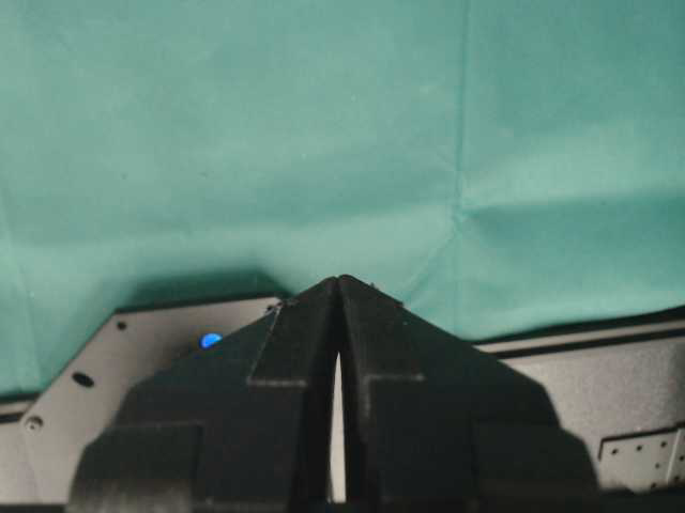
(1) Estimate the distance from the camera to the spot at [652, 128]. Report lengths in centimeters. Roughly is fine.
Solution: Approx. 39 centimeters
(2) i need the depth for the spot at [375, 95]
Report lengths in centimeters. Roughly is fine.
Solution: Approx. 36 centimeters
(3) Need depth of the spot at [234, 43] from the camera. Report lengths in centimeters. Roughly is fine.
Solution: Approx. 34 centimeters
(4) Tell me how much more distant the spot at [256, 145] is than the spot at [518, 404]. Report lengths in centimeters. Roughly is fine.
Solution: Approx. 28 centimeters
